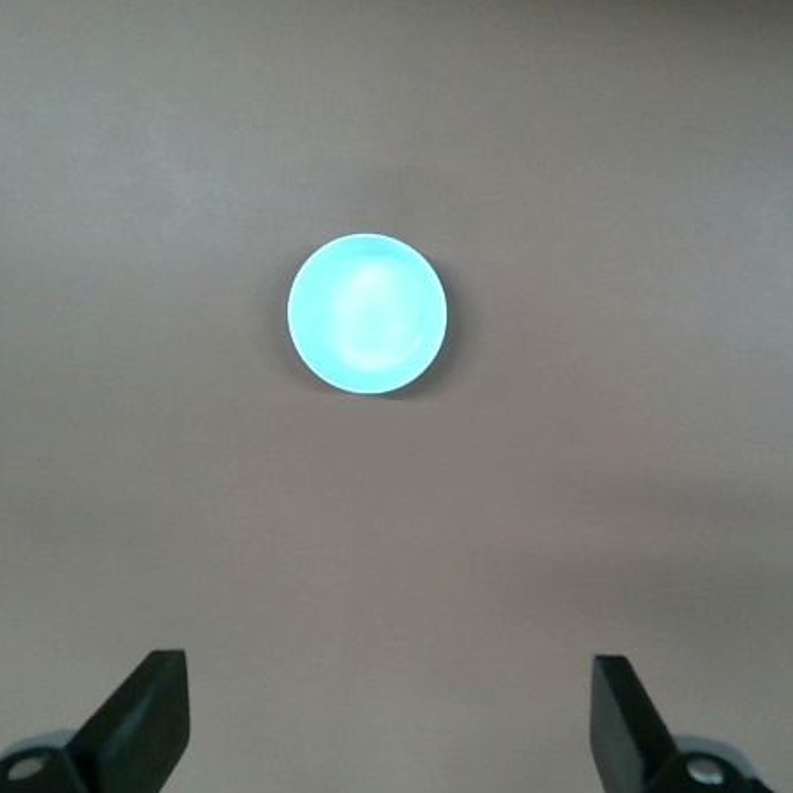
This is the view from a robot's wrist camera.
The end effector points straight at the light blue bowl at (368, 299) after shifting 4.4cm left and 11.0cm up.
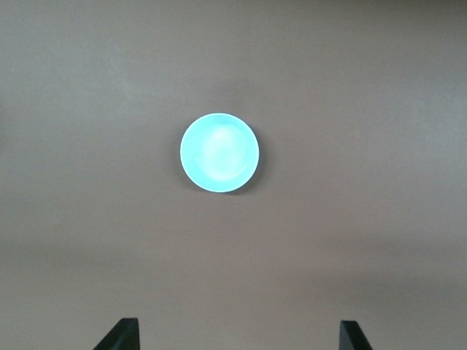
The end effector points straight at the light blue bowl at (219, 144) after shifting 6.0cm left and 10.8cm up.
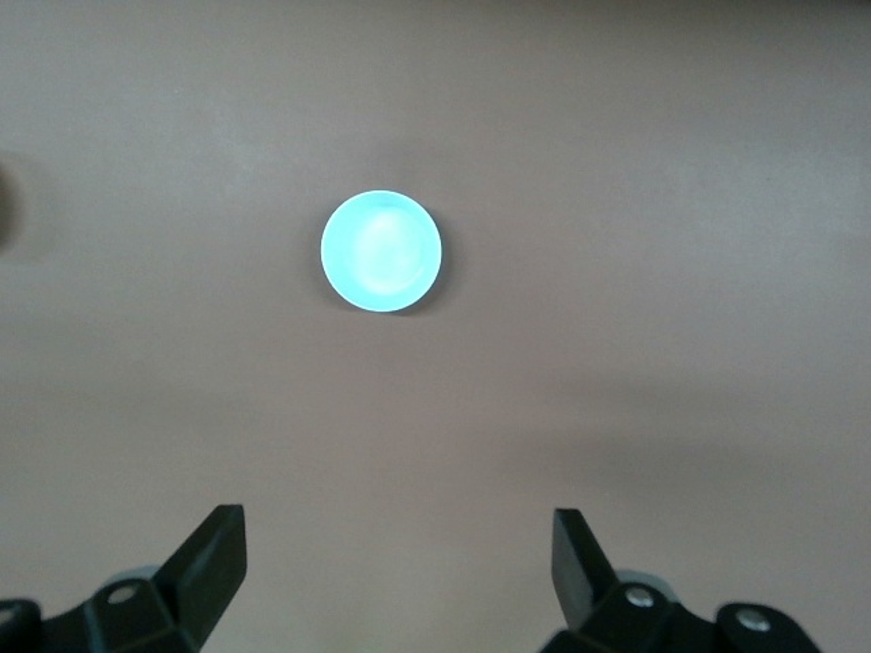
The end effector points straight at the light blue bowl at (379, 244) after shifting 4.9cm left and 10.3cm up.
